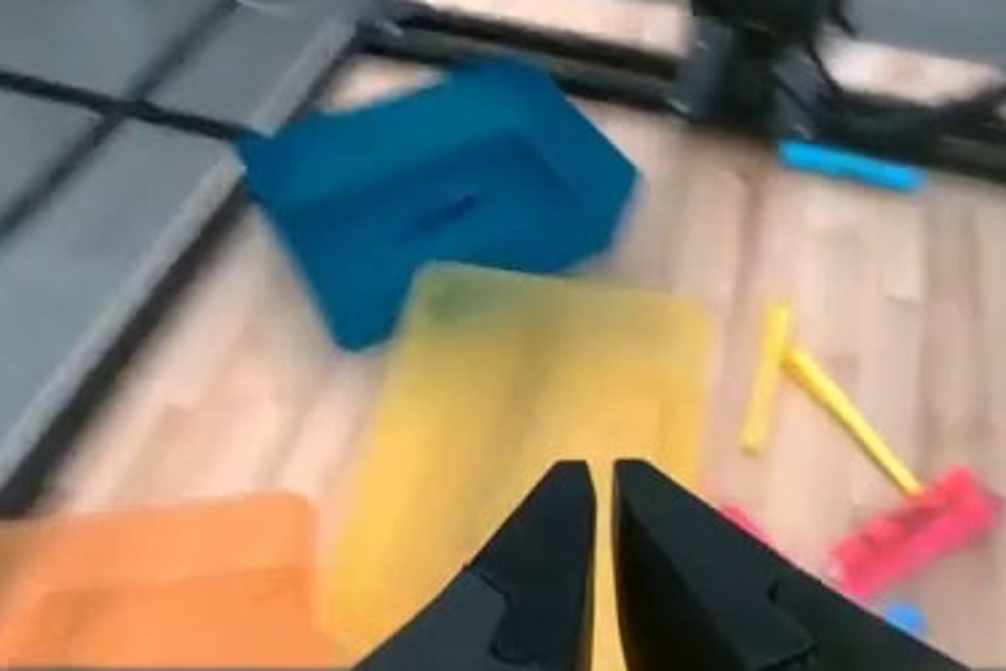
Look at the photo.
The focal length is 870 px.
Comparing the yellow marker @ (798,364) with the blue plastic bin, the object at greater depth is the blue plastic bin.
